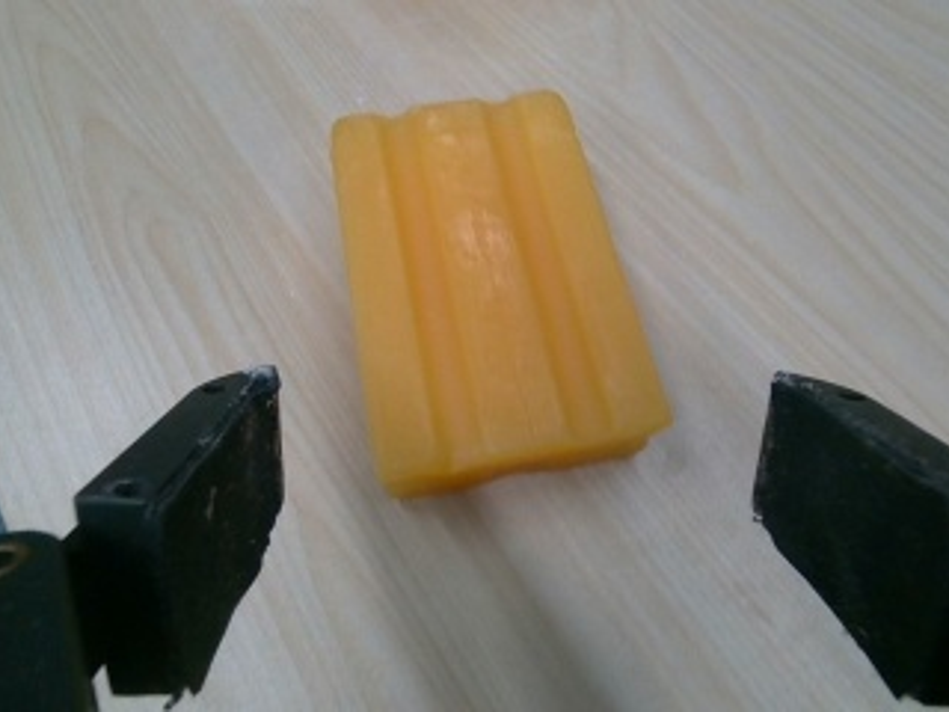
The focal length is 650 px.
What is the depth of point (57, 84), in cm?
22.9
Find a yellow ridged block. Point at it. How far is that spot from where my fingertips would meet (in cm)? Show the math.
Where the fingertips would meet: pixel (506, 393), depth ≈ 11.2 cm
Yellow ridged block: pixel (511, 381), depth ≈ 15.4 cm
Forward = object depth − fingertip depth = 15.4 − 11.2 = 4.2 cm
Right of the fingertips ≈ 0.5 cm
Down from the fingertips ≈ 0.0 cm
Straight-line distance = √(forward² + right² + down²) = √(4.2² + 0.5² + 0.0²) = 4.2 cm
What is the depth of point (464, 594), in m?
0.164
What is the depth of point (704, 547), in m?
0.169
